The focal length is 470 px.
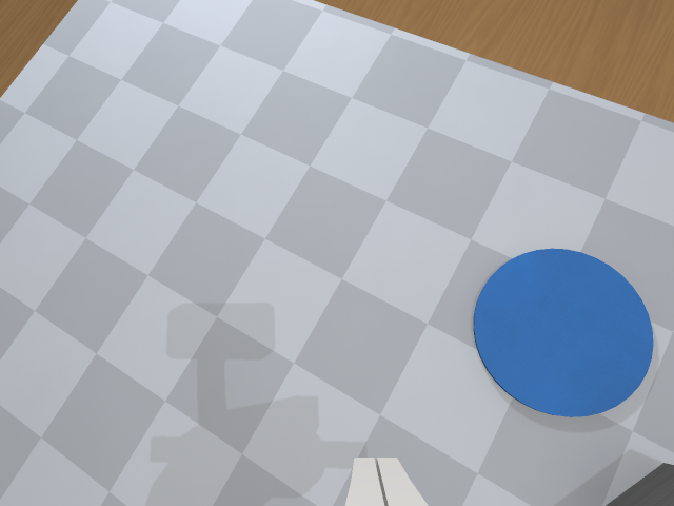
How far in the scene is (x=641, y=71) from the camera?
1217 millimetres

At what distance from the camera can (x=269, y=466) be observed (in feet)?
0.85

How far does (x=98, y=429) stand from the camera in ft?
0.92

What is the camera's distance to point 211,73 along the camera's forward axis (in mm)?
348

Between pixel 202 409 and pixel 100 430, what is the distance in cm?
6.4

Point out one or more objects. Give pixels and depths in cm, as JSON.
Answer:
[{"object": "coaster", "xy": [562, 332], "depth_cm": 25.4}]

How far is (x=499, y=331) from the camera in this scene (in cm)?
25.9

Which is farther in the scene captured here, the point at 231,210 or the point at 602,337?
the point at 231,210

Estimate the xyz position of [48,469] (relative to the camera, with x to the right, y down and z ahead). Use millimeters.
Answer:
(-170, 128, 279)

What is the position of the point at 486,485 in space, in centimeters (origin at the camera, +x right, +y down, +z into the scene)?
(7.6, 11.9, 24.2)

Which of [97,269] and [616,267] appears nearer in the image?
[616,267]

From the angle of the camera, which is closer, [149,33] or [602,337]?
[602,337]

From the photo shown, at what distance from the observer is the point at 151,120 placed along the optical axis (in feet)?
1.13

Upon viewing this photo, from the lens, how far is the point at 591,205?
276 millimetres

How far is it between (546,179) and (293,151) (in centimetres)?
16.1

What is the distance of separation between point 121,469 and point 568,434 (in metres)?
0.25

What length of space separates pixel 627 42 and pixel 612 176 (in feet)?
4.10

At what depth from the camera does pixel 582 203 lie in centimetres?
27.7
